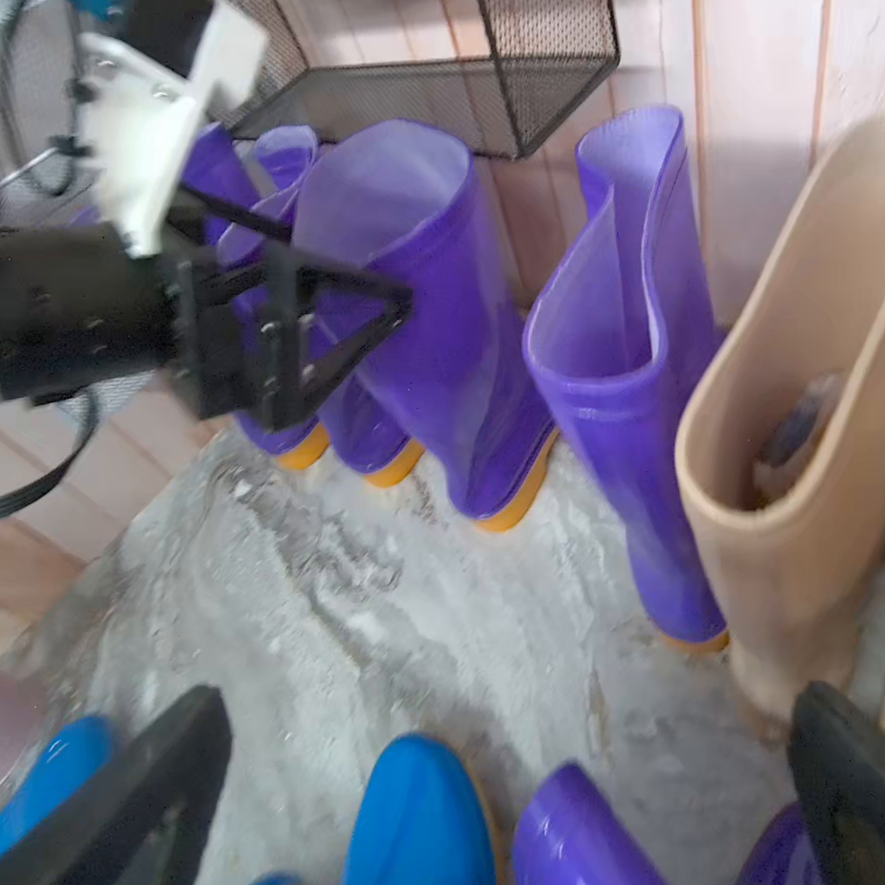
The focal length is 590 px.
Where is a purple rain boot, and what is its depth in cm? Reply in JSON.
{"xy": [398, 168], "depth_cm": 33.1}
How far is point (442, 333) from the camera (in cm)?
31.6
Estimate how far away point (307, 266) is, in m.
0.219
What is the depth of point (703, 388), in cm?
16.0
